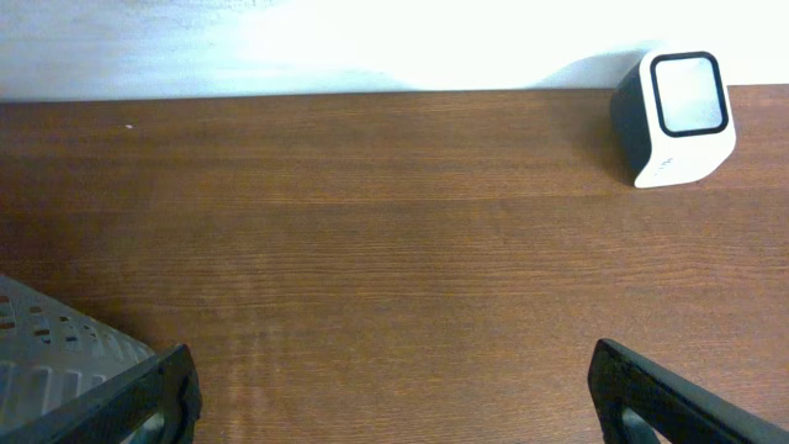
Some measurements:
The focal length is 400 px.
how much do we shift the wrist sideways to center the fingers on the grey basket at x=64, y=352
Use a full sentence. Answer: Relative to the jaws, the side-to-side position of the grey basket at x=64, y=352 is 18.1 cm to the left.
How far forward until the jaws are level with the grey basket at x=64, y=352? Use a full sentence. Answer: Along where the gripper points, the separation between its tips and the grey basket at x=64, y=352 is 9.3 cm.
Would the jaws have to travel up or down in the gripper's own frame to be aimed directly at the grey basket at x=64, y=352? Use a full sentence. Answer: In the end effector's frame, the vertical direction toward the grey basket at x=64, y=352 is down.
